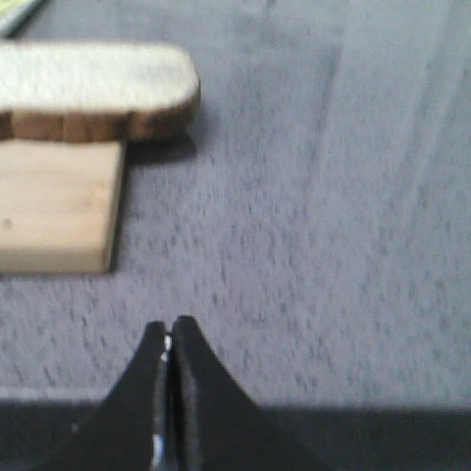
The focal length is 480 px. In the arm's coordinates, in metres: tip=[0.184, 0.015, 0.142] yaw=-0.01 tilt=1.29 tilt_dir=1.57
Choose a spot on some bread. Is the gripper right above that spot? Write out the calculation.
Bread: pixel (70, 92)
Spot straight below the gripper: (182, 447)
Error right in the picture ≈ -0.055 m
Error up in the picture ≈ 0.178 m
Picture right, in the arm's axes = (cos(yaw), sin(yaw)) = (cos(-0.01), sin(-0.01)) = (1.000, -0.010)
Picture up, in the arm's axes = (-sin(yaw), cos(yaw)) = (0.010, 1.000)
Move = error right × picture right + error up × picture up = -0.055 × (1.000, -0.010) + 0.178 × (0.010, 1.000) = (-0.053, 0.179) m
New position = tip + move = (0.184, 0.015) + (-0.053, 0.179) = (0.131, 0.194) m
Length of the move = √((-0.053)² + 0.179²) = 0.187 m
Lined up (within 0.02 m)? 0.187 ≥ 0.02, so no
